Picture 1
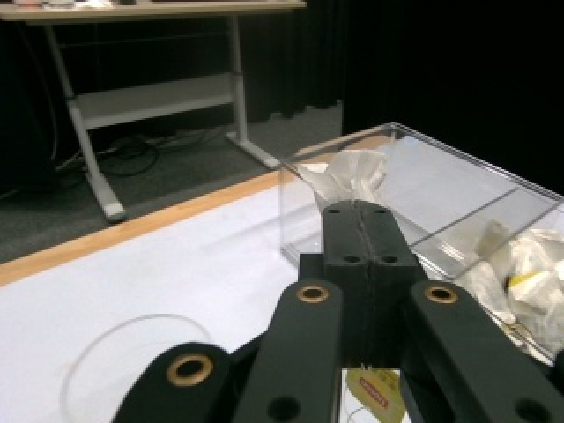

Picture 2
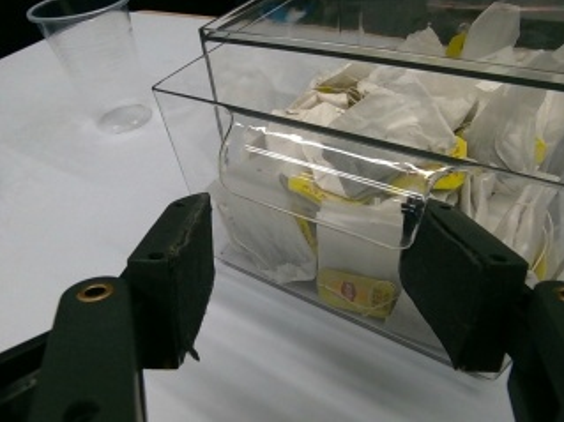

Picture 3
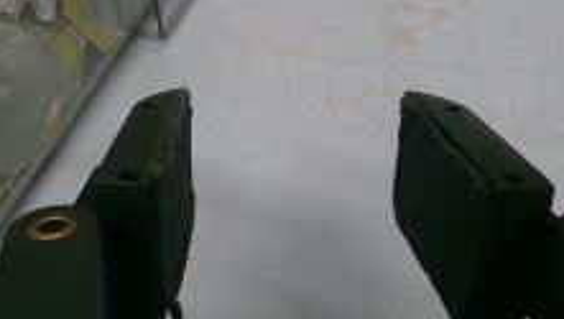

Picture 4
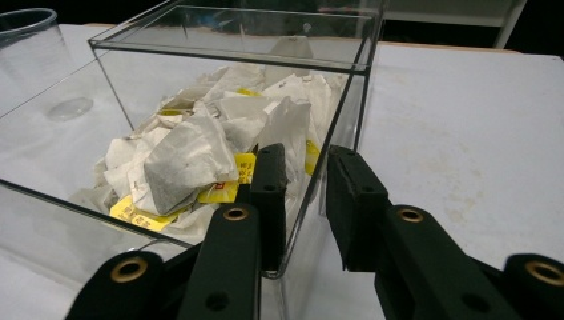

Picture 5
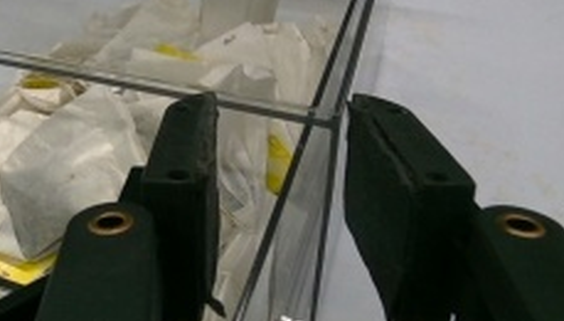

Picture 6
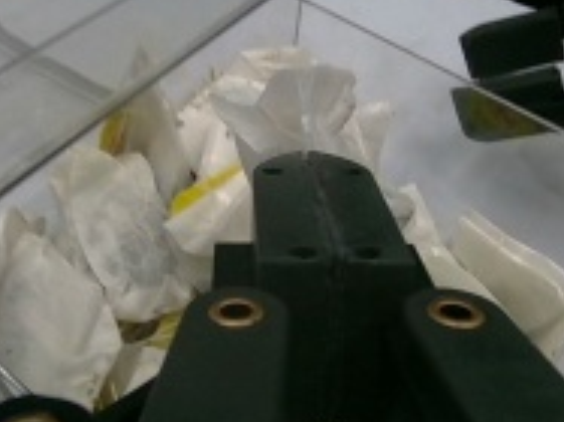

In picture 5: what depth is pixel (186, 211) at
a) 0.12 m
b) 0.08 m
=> b
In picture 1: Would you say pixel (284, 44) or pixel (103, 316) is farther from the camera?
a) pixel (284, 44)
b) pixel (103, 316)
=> a
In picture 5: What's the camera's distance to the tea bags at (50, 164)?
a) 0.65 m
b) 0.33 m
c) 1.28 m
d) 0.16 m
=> d
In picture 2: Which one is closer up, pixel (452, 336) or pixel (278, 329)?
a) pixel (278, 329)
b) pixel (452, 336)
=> b
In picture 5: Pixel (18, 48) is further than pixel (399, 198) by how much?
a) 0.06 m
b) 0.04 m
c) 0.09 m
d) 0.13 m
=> d
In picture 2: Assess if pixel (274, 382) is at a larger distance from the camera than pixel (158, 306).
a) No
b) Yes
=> b
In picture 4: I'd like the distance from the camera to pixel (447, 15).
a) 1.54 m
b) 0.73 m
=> a
